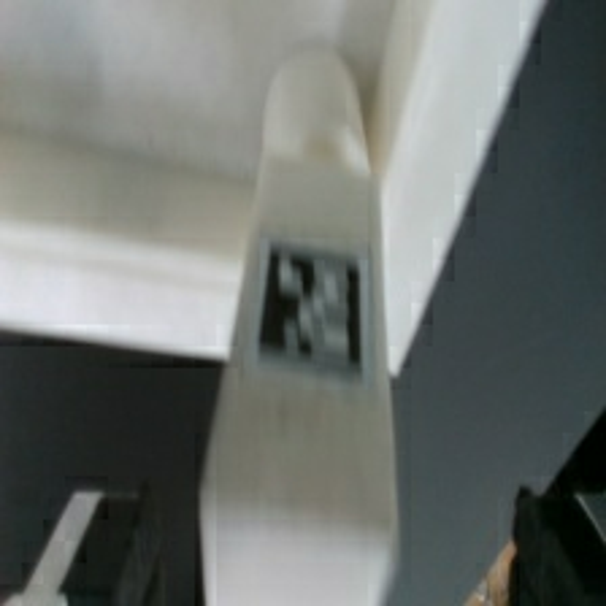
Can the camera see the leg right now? Yes
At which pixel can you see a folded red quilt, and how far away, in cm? No folded red quilt visible
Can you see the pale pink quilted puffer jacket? No
